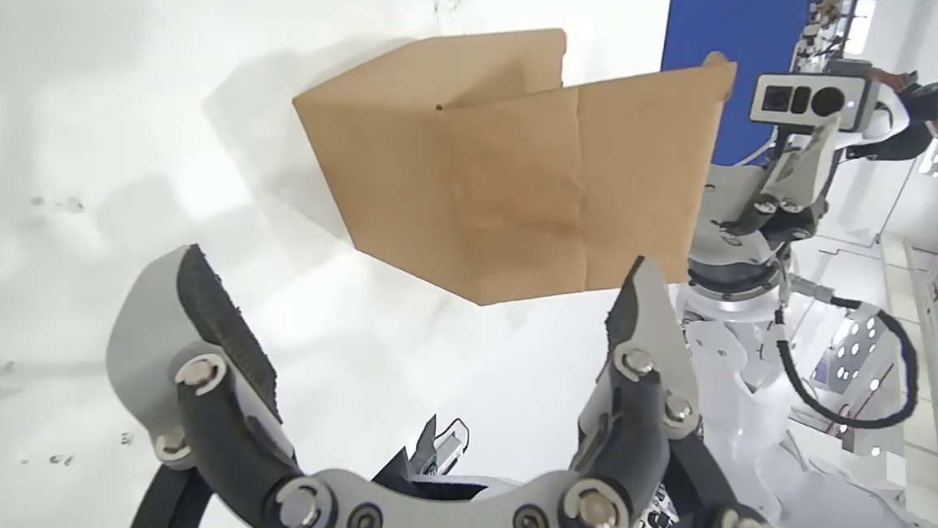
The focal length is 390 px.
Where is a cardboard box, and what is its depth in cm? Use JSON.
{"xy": [496, 182], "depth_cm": 11.6}
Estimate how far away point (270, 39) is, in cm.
14.2
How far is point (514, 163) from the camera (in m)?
0.110
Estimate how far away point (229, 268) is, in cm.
15.5
